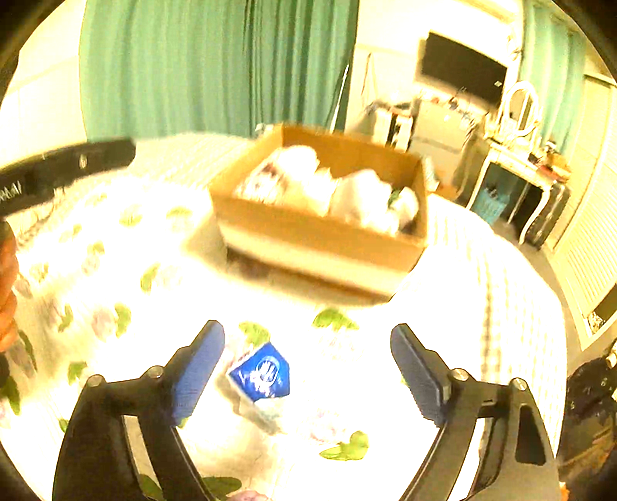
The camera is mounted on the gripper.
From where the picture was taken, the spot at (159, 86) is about 860 mm away.
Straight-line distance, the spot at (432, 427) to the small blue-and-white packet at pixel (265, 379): 174 mm.
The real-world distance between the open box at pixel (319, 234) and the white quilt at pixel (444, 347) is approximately 194 mm.
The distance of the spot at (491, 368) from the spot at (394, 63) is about 2077 mm.
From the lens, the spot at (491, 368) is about 196 mm away.
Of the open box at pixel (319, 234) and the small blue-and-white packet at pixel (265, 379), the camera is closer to the small blue-and-white packet.
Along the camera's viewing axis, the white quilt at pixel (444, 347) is 231 mm out.
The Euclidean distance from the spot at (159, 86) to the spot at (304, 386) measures 1525 mm.
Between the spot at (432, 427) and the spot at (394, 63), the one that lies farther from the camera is the spot at (394, 63).
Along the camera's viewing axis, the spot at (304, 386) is 186 mm out.
